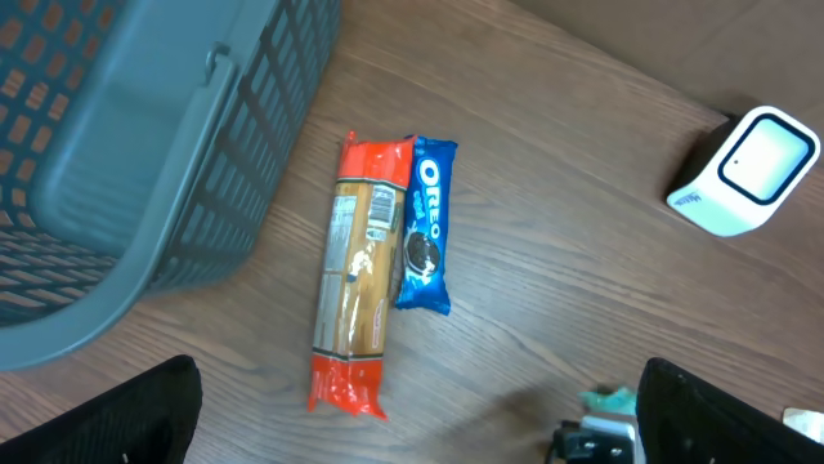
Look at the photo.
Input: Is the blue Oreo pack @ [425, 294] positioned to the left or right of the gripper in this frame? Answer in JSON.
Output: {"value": "right"}
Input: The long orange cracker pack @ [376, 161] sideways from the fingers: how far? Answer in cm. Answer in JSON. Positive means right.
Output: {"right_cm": -4.0}
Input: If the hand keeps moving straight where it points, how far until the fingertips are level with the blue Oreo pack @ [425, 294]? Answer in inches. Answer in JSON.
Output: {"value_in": 11.7}
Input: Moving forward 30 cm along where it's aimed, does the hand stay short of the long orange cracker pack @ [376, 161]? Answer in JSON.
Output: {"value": true}
